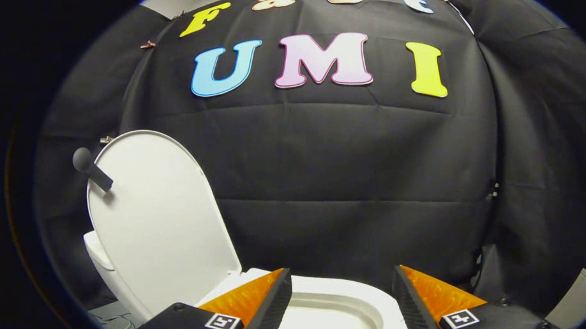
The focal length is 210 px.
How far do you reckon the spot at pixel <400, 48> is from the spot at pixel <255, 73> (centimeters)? 61.1 cm
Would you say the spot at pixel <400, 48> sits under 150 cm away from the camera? Yes
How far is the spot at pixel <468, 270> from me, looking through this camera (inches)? 23.1 in
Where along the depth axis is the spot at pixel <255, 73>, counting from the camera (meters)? 0.776 m
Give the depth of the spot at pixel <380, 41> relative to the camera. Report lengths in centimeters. 69.0 cm
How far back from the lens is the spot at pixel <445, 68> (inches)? 25.1 in
